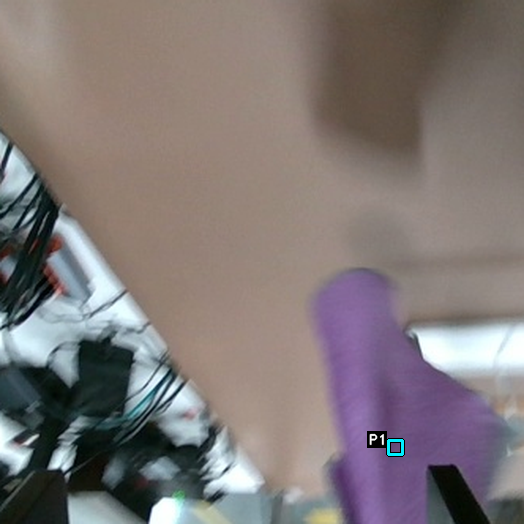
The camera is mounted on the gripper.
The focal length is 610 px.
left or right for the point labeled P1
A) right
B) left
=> A)
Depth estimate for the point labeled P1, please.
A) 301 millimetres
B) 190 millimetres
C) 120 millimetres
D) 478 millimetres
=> A)
